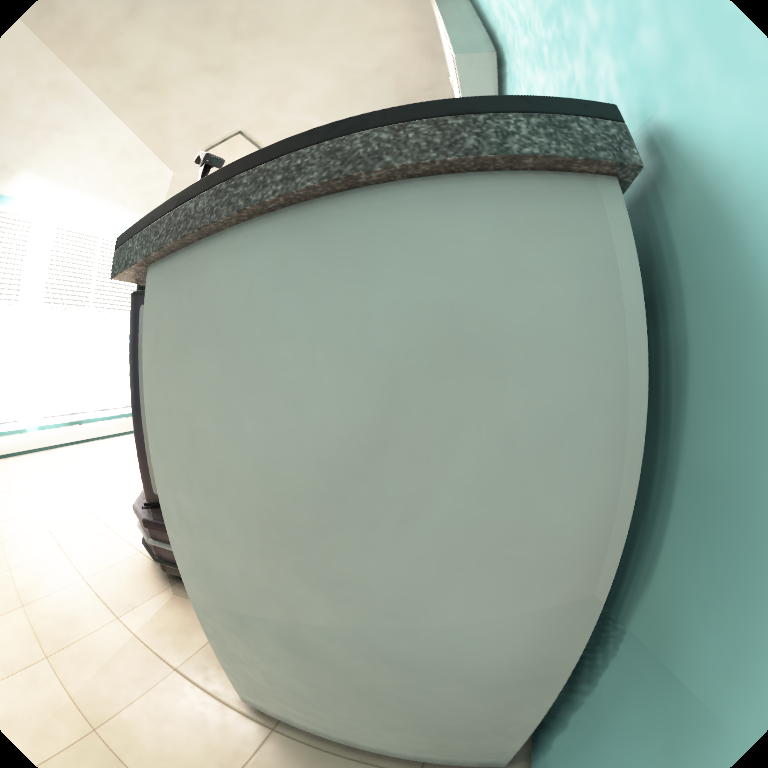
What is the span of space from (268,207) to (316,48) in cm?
204.5

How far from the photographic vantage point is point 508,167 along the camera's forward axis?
0.191 m

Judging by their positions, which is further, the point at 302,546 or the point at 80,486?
the point at 80,486

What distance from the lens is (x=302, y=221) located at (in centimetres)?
24.9

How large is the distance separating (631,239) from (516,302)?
0.116 metres

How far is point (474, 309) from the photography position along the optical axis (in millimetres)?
211

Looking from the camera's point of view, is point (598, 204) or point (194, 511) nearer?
point (598, 204)

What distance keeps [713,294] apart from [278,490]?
1.311ft

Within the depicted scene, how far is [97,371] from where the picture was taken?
2.562 m

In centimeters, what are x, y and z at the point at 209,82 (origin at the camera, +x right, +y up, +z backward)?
(-116.2, 200.8, -113.0)

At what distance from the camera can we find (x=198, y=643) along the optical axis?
51.7 centimetres

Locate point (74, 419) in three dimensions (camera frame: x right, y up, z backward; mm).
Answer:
(-3374, -387, -2183)

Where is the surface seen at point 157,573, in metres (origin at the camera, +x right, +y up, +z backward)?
(-0.820, -0.686, -0.768)

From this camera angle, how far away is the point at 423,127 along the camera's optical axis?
0.191 m

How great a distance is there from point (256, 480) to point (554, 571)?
0.936ft

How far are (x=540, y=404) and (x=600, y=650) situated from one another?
350 millimetres

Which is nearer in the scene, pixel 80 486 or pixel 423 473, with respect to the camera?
pixel 423 473

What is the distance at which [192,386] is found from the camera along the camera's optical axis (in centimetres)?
30.0

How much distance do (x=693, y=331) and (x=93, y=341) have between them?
4345mm

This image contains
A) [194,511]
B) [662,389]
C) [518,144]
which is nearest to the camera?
[518,144]

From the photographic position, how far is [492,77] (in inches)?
22.83

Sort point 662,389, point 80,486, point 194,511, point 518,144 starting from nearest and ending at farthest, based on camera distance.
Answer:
point 518,144
point 662,389
point 194,511
point 80,486

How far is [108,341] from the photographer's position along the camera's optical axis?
8.866ft
